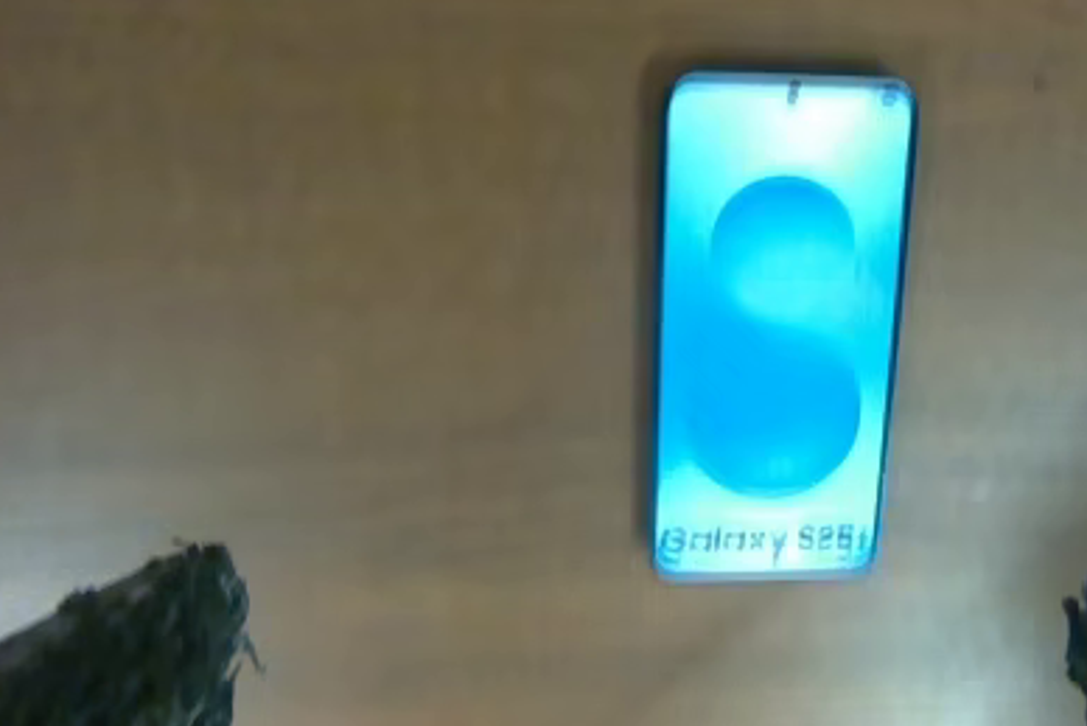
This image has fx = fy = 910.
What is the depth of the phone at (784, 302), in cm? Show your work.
True size ≈ 15.9 cm
Edge pixels: (775, 576), (793, 75)
Size in pixels = √((793 - 775)² + (576 - 75)²) = 501 px
Distance = focal length · true size / size in pixels = 910 · 15.9 / 501 = 28.9 cm
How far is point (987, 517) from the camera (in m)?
0.31
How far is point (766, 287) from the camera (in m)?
0.28
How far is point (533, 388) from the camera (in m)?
0.28
